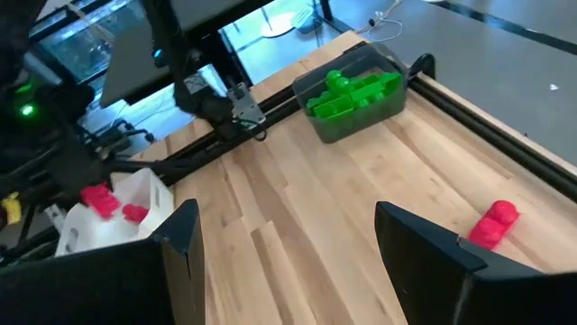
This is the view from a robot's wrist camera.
For the surface at column 39, row 122 and the surface at column 309, row 154, whose distance to the camera is larger? Answer in JSON.
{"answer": "surface at column 309, row 154"}
Tell me the distance from the viewpoint to the surface at column 356, row 24. (in millimeters) Answer in JSON.
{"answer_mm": 2388}
How far is the surface at column 15, row 59 from me, looking through this camera? (in millimeters) Answer in JSON.
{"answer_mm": 351}
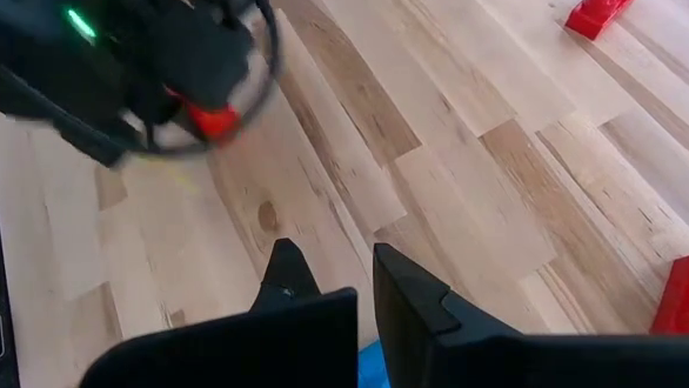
For the surface at column 34, row 47 and the surface at column 448, row 234, whose distance to the camera is larger? Answer in JSON.
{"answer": "surface at column 448, row 234"}
Tell me the distance from the viewpoint to the surface at column 148, row 1. (in millimeters) Answer in JSON.
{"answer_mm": 221}
How far is the surface at column 560, row 142 from me, looking through this camera? (in millimeters) Answer in JSON.
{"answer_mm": 328}
